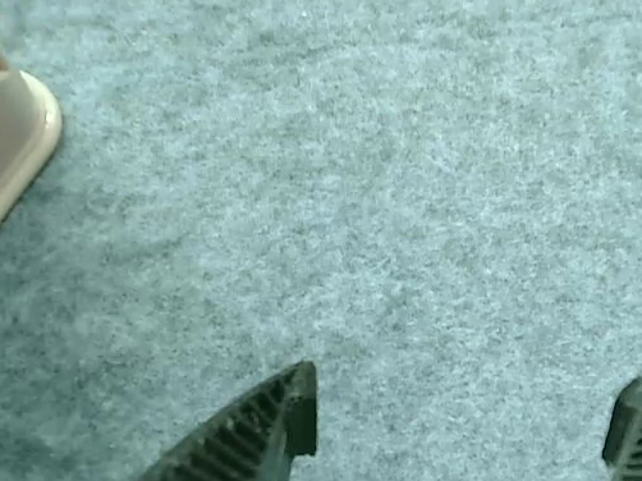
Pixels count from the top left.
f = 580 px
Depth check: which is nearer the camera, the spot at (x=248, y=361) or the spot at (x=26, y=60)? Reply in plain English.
Between the spot at (x=248, y=361) and the spot at (x=26, y=60), the one that comes first in depth is the spot at (x=248, y=361).
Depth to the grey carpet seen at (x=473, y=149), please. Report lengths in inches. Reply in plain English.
The range from the camera to the grey carpet seen at (x=473, y=149) is 7.3 inches.
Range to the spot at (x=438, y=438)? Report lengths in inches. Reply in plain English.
The depth of the spot at (x=438, y=438) is 6.1 inches.
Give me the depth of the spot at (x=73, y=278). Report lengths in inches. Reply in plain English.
The distance between the camera and the spot at (x=73, y=278) comes out to 6.6 inches.
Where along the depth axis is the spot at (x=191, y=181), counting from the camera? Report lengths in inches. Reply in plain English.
Along the camera's viewing axis, the spot at (x=191, y=181) is 7.1 inches out.
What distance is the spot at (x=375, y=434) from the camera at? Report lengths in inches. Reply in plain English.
The depth of the spot at (x=375, y=434) is 6.1 inches.
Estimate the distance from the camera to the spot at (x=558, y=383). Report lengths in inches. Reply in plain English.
From where the picture was taken, the spot at (x=558, y=383) is about 6.4 inches away.
